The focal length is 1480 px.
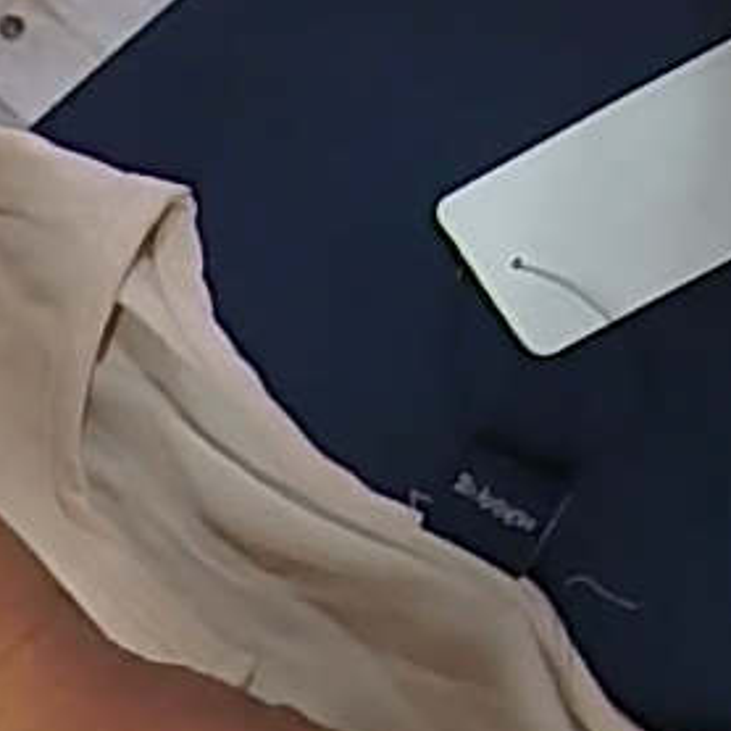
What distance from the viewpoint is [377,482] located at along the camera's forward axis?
332 millimetres

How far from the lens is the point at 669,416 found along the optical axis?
34.5 cm

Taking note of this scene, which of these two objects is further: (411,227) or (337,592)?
(411,227)

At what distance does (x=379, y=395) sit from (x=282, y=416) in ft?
0.075

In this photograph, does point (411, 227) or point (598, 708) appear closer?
point (598, 708)

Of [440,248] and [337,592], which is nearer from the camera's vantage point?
[337,592]

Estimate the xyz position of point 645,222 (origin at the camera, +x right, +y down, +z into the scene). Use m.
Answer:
(0.067, -0.034, 0.355)

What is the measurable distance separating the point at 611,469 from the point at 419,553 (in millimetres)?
52

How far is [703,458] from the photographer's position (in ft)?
1.130

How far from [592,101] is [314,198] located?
7.3 cm

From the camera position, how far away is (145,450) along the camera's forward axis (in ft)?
1.098

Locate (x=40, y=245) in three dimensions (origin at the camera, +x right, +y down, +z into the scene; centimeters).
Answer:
(-7.5, -2.7, 34.3)

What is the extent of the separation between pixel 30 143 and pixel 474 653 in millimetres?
156

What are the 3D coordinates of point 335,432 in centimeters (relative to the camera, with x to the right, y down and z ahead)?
(-0.7, 1.5, 33.7)

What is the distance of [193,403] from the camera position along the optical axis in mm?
336

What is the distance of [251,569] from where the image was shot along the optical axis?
32.7 centimetres

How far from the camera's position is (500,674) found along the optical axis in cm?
31.0

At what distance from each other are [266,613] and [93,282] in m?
0.085

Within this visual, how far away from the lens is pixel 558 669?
1.027 ft

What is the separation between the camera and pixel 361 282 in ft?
1.165
